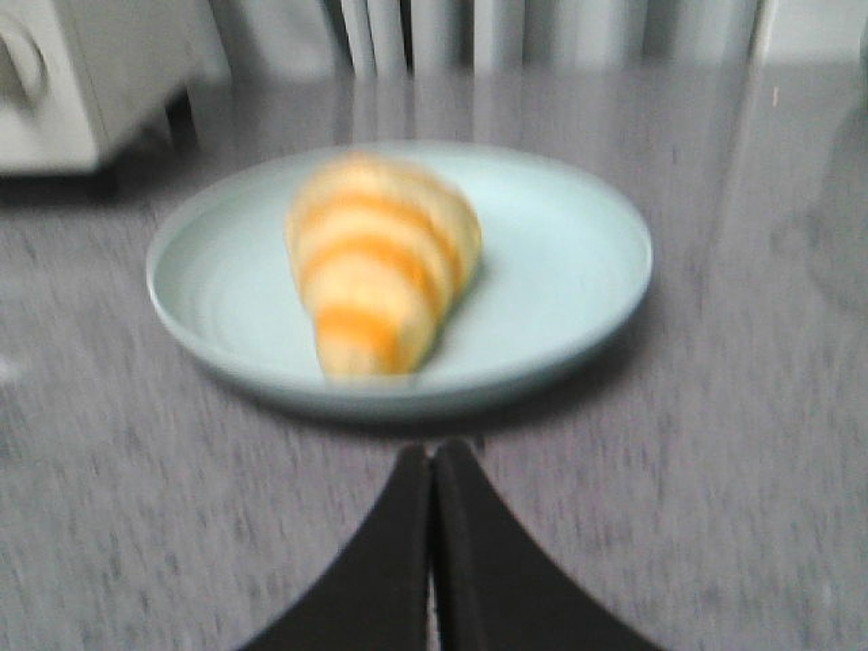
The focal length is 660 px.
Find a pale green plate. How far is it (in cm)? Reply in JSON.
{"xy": [564, 271], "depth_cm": 29.5}
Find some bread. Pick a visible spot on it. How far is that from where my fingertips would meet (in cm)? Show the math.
Where the fingertips would meet: at (443, 491), depth ~ 11.7 cm
Bread: at (384, 240), depth ~ 24.5 cm
Forward = object depth - fingertip depth = 24.5 - 11.7 = 12.8 cm
Right of the fingertips ~ -2.1 cm
Down from the fingertips ~ -5.8 cm
Straight-line distance = sqrt(forward**2 + right**2 + down**2) = sqrt(12.8**2 + (-2.1)**2 + (-5.8)**2) = 14.2 cm
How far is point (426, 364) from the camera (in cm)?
24.4
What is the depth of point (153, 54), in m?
0.410
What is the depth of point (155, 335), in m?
0.266
